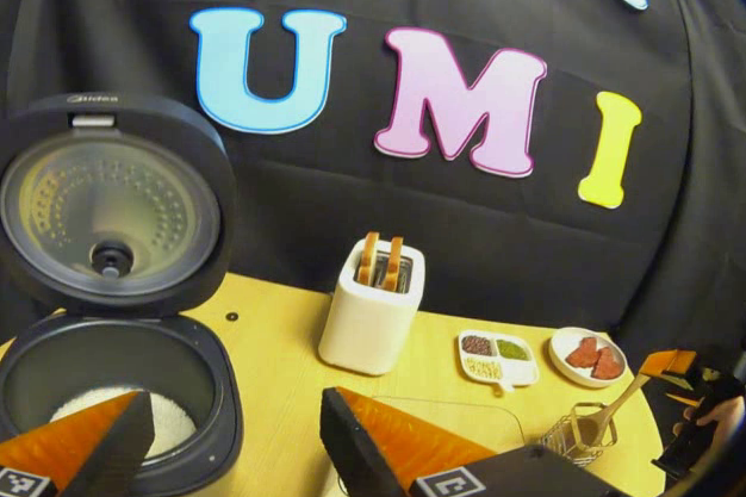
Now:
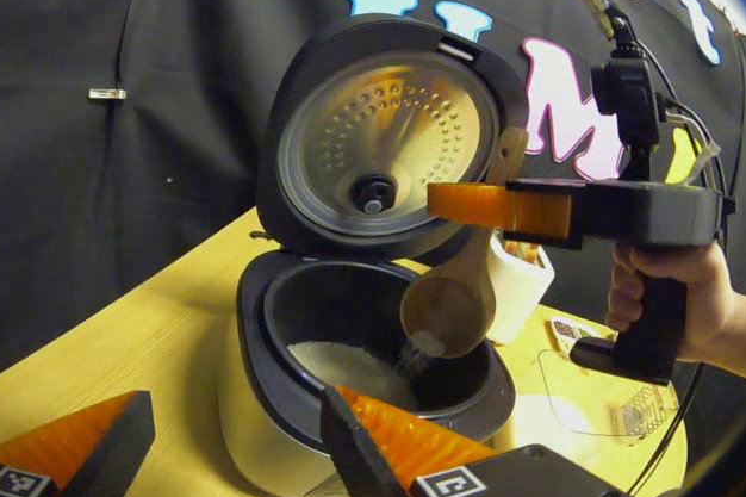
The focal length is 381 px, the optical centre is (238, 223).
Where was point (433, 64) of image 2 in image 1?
[98, 140]
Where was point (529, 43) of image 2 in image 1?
[394, 35]
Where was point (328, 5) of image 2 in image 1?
[177, 42]
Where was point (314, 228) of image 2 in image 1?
[75, 294]
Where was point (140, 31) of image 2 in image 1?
[18, 99]
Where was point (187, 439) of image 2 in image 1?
hidden
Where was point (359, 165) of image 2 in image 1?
[88, 237]
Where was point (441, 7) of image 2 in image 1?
[289, 18]
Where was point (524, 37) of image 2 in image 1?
[388, 29]
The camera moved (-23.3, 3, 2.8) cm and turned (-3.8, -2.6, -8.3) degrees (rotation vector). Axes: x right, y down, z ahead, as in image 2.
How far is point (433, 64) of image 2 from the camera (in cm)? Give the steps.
Match in image 1: (98, 140)
Lens distortion: too large to triangulate
Depth by eye: about 23.4 cm
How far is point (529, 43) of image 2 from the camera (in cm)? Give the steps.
Match in image 1: (394, 35)
Lens distortion: too large to triangulate
Depth by eye: about 55.4 cm
